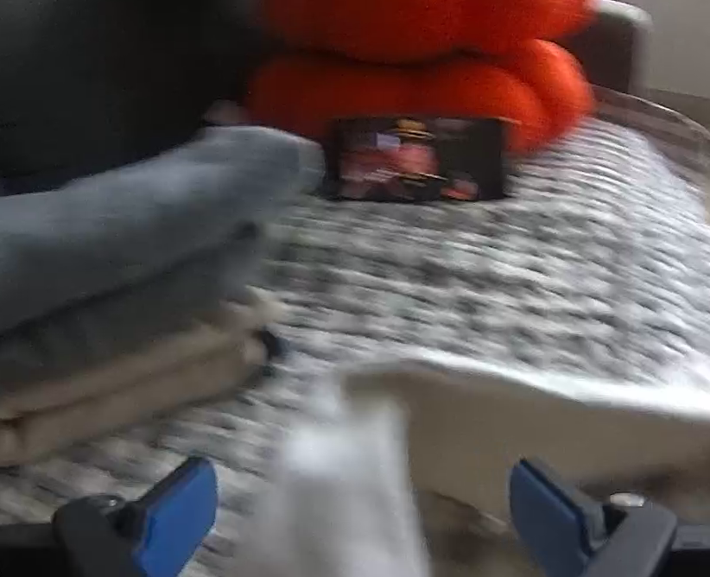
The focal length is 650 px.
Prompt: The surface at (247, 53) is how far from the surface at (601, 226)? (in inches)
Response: Approximately 17.7 inches.

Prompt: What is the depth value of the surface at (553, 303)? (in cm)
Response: Approximately 40.6 centimetres.

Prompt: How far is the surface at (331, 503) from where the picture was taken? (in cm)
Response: Approximately 19.9 centimetres.

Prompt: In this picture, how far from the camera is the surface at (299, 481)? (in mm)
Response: Approximately 200 millimetres.

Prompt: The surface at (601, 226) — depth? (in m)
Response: Approximately 0.480 metres.

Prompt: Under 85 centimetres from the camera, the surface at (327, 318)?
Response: Yes.

